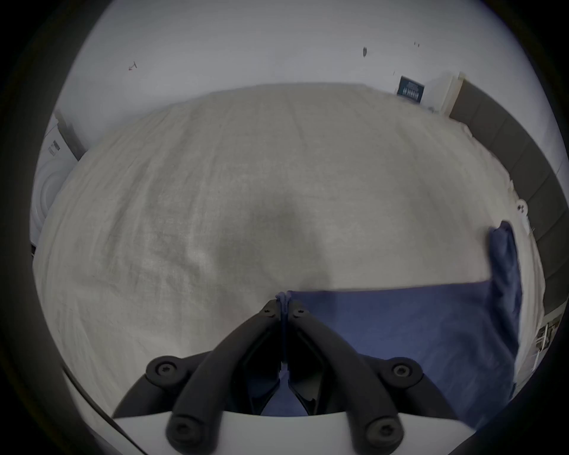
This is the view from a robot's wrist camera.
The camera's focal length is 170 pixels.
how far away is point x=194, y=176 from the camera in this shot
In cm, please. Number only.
18.8
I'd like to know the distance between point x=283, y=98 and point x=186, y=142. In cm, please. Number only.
27.0
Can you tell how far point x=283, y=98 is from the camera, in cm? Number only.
34.7
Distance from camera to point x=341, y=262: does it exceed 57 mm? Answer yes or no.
Yes.
